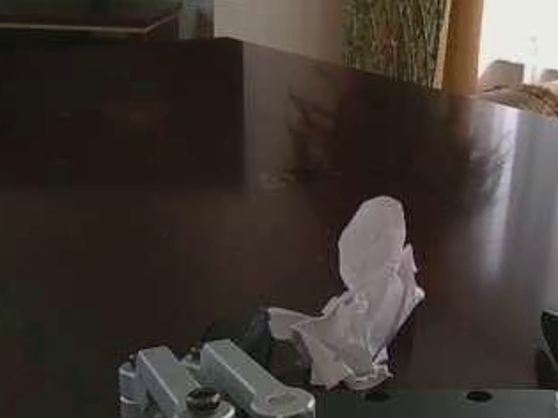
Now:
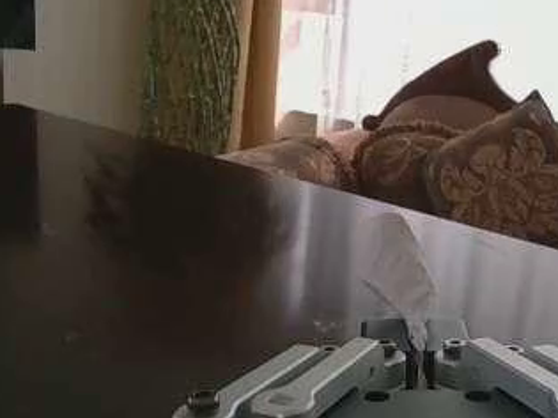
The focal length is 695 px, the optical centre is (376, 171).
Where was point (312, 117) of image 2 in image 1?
[519, 68]
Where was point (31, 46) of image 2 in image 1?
out of view
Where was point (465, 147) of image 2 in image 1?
out of view
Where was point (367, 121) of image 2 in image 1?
out of view
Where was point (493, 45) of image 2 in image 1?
out of view
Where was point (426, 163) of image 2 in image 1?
out of view
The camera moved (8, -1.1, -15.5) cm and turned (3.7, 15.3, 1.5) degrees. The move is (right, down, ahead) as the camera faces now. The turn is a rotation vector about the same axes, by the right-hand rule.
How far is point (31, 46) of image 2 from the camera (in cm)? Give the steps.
In image 1: out of view, so can't triangulate
Depth by eye ≈ 230.3 cm
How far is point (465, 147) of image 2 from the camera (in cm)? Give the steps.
In image 1: out of view, so can't triangulate
Depth by eye ≈ 153.3 cm
